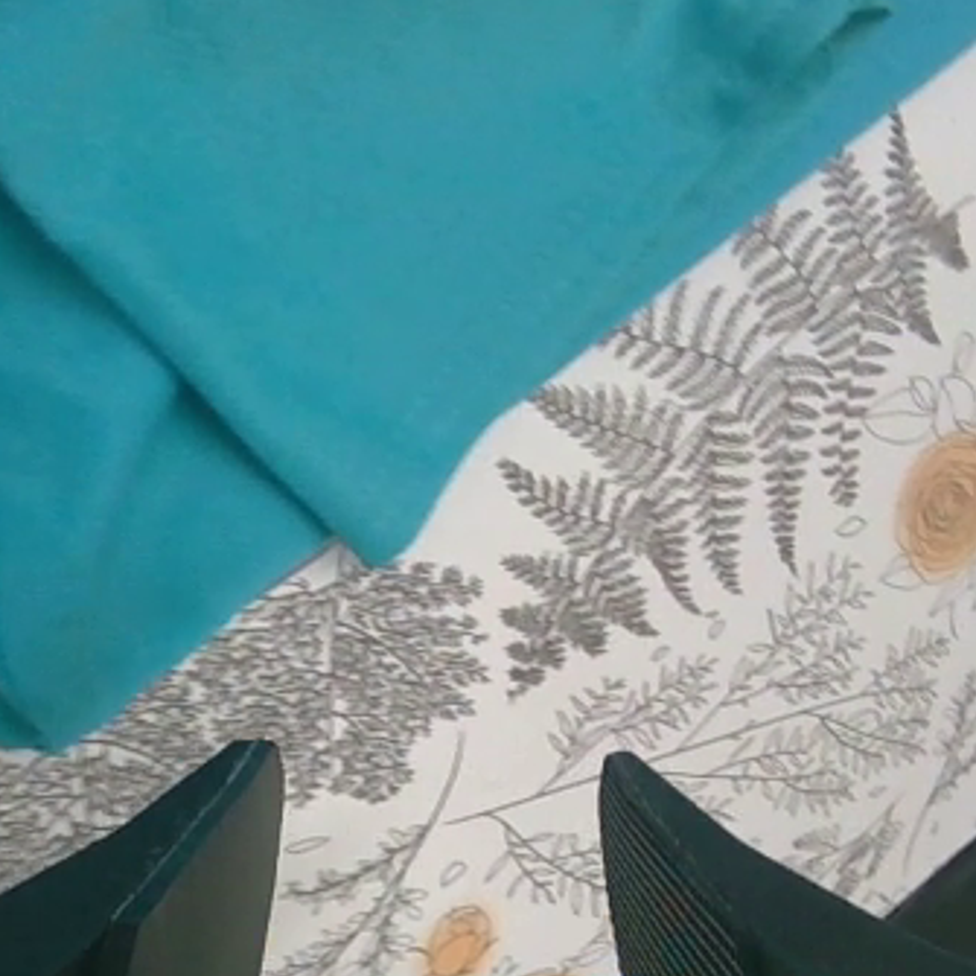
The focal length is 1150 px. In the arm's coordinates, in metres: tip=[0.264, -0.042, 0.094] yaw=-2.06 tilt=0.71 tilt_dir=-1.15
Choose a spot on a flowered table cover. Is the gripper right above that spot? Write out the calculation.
Flowered table cover: at (875, 514)
Spot straight below the gripper: (245, 614)
Error right in the image ≈ 0.170 m
Error up in the image ≈ 0.000 m
Image right, in the arm's axes = (cos(yaw), sin(yaw)) = (cos(-2.06), sin(-2.06)) = (-0.470, -0.883)
Image up, in the arm's axes = (-sin(yaw), cos(yaw)) = (0.883, -0.470)
Move = error right × image right + error up × image up = 0.170 × (-0.470, -0.883) + 0.000 × (0.883, -0.470) = (-0.080, -0.150) m
Target = tip + move = (0.264, -0.042) + (-0.080, -0.150) = (0.184, -0.192) m
Length of the move = √((-0.080)² + (-0.150)²) = 0.170 m
Lined up (within 0.02 m)? 0.170 ≥ 0.02, so no
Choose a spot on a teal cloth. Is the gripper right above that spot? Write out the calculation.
Teal cloth: at (85, 272)
Spot straight below the gripper: (245, 614)
Error right in the image ≈ -0.027 m
Error up in the image ≈ 0.061 m
Image right, in the arm's axes = (cos(yaw), sin(yaw)) = (cos(-2.06), sin(-2.06)) = (-0.470, -0.883)
Image up, in the arm's axes = (-sin(yaw), cos(yaw)) = (0.883, -0.470)
Move = error right × image right + error up × image up = -0.027 × (-0.470, -0.883) + 0.061 × (0.883, -0.470) = (0.067, -0.005) m
Target = tip + move = (0.264, -0.042) + (0.067, -0.005) = (0.331, -0.047) m
Length of the move = √(0.067² + (-0.005)²) = 0.067 m
Lined up (within 0.02 m)? 0.067 ≥ 0.02, so no
